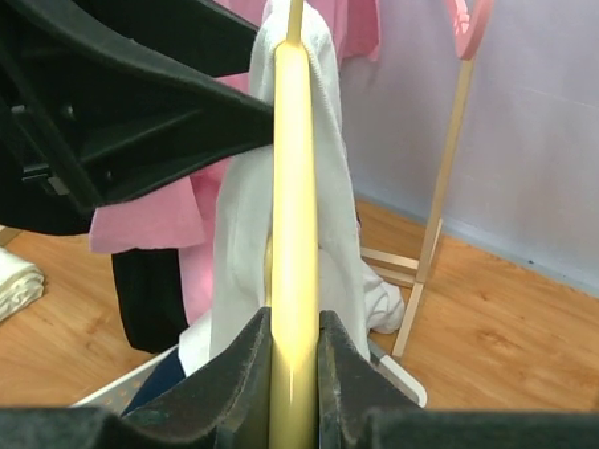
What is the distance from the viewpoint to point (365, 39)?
2.312ft

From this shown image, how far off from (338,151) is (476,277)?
59.3cm

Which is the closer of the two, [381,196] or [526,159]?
[526,159]

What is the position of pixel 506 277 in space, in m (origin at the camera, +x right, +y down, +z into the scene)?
(0.293, 0.075, 0.711)

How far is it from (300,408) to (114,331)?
22.98 inches

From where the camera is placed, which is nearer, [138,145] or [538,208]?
[138,145]

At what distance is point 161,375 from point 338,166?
341 mm

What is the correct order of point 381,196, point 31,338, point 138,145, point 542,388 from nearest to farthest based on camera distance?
1. point 138,145
2. point 542,388
3. point 31,338
4. point 381,196

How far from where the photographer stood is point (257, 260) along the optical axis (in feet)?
0.665

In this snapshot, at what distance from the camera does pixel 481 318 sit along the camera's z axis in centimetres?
65.3

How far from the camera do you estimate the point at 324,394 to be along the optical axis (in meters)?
0.087

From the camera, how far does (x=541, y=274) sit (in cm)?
71.4

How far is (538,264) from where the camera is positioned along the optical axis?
74.0 cm

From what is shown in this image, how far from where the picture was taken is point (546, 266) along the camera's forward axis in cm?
73.6

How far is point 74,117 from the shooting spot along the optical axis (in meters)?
0.189

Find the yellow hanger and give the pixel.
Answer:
(294, 194)

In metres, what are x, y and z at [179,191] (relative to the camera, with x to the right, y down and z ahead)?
(-0.090, -0.025, 0.398)

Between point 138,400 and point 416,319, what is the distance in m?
0.360
